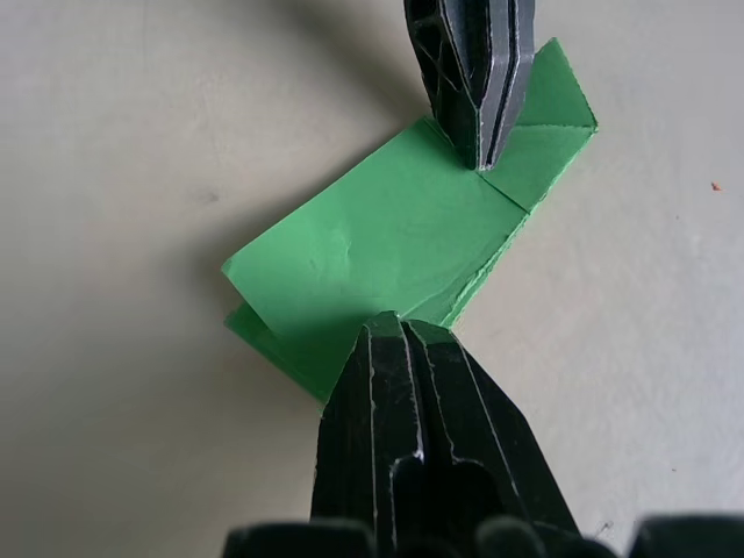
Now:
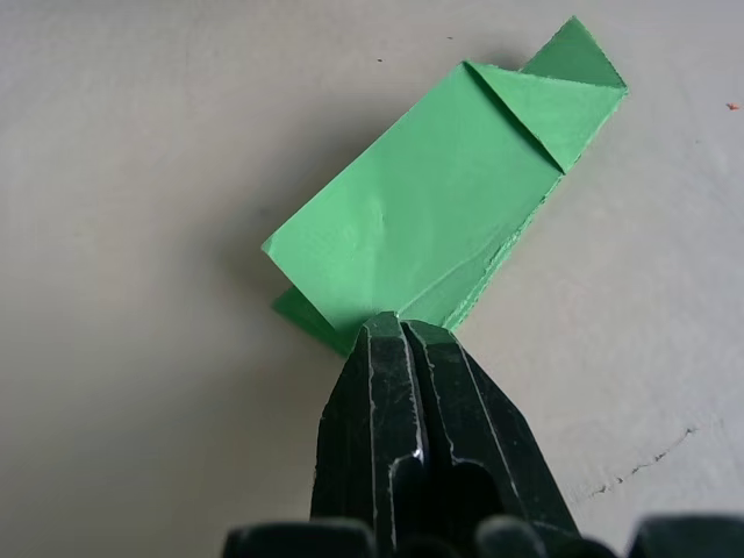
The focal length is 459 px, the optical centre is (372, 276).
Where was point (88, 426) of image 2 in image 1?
out of view
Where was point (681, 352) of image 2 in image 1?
[637, 432]
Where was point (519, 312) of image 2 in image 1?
[485, 362]
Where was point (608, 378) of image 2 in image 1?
[561, 451]
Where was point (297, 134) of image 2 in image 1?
[275, 92]
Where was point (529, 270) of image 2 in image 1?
[506, 315]
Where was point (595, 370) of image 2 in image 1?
[550, 440]
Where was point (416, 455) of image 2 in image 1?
on the gripper
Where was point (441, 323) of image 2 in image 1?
hidden
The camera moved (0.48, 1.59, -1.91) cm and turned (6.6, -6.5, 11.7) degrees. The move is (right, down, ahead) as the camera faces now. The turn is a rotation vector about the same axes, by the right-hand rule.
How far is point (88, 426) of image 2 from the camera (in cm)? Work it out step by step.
In image 1: out of view, so can't triangulate
Estimated depth ≈ 9.8 cm
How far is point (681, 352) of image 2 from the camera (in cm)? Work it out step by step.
In image 1: (637, 432)
Lens distortion: small
Corrected for the turn = (637, 432) rotated by (-6.6, 6.5, -11.7) degrees = (761, 438)
Shift in y = 438 - 352 = 86 px
Pixels from centre = 438 - 276 = 162 px
Depth = (focal length × move down - pixels from centre × move ahead) / shift = (459 × 1.59 - 162 × (-1.91)) / 86 = (729.81 - (-309.42)) / 86 = 1039.23 / 86 = 12.1 cm
